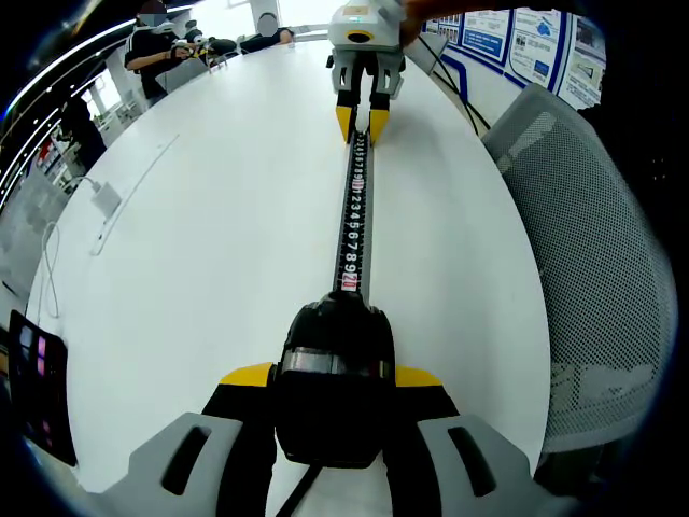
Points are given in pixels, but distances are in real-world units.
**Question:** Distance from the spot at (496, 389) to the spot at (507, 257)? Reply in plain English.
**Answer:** The direct distance between the spot at (507, 257) and the spot at (496, 389) works out to 130 mm.

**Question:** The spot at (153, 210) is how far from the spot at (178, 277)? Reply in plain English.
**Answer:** A string stretched from the spot at (178, 277) to the spot at (153, 210) would measure 141 mm.

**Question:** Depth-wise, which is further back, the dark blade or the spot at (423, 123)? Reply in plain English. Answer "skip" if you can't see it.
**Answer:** Between the dark blade and the spot at (423, 123), the object deeper in the scene is the spot at (423, 123).

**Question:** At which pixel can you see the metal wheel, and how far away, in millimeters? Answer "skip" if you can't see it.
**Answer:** skip

